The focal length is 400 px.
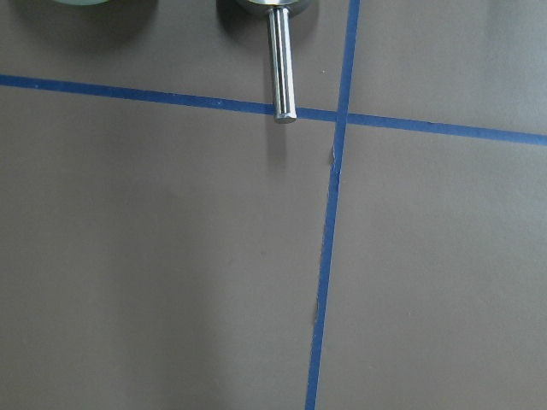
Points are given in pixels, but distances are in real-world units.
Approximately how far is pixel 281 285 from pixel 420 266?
5.49 inches

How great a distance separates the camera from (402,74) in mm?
383

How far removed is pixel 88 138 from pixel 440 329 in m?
0.389

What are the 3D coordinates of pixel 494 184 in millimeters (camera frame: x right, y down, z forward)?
(218, -20, 392)

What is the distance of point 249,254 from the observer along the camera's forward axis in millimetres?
382

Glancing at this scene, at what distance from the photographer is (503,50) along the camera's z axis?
15.25 inches

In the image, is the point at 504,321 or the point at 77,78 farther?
the point at 504,321

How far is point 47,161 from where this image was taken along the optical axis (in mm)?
368

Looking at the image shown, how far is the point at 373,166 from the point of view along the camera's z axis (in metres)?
0.385

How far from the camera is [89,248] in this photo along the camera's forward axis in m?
0.374

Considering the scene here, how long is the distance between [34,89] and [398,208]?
36.2 centimetres

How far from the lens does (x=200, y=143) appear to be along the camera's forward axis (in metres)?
0.375

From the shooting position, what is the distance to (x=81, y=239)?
0.373 m

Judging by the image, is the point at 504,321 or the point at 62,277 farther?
the point at 504,321

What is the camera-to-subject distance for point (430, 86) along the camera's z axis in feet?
1.263

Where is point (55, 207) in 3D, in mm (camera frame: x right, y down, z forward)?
(-205, 3, 371)

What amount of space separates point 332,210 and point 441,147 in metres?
0.124

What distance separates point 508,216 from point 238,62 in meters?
0.306

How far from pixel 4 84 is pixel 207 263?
0.821 feet

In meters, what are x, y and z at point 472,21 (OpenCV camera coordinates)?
(0.193, -0.178, 0.385)
